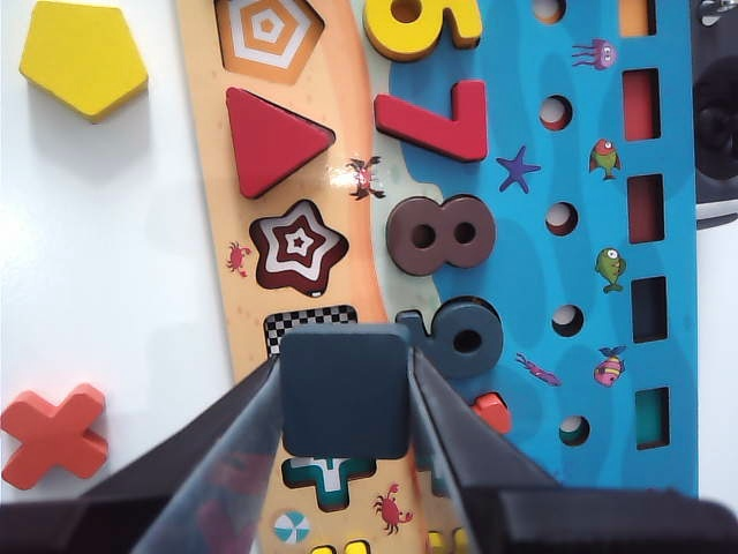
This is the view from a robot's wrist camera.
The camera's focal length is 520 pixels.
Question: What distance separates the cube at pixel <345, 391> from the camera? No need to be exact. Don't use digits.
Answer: One hundred eleven millimetres

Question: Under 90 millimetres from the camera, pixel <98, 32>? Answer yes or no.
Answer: No

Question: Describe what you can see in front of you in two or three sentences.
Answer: A colourful beach-and-sea-themed puzzle board lies on a white surface, with slots for shapes and numbers and pictures of crabs and fish. Some pieces are in place, while a yellow pentagon and a red X-shaped piece lie off to the left. Your gripper is holding a dark blue block above the board.

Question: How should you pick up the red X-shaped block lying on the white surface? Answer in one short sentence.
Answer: Close your fingers on opposite sides of the block and lift it straight up.

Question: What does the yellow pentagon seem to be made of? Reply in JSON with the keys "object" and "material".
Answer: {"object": "yellow pentagon", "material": "painted wood"}

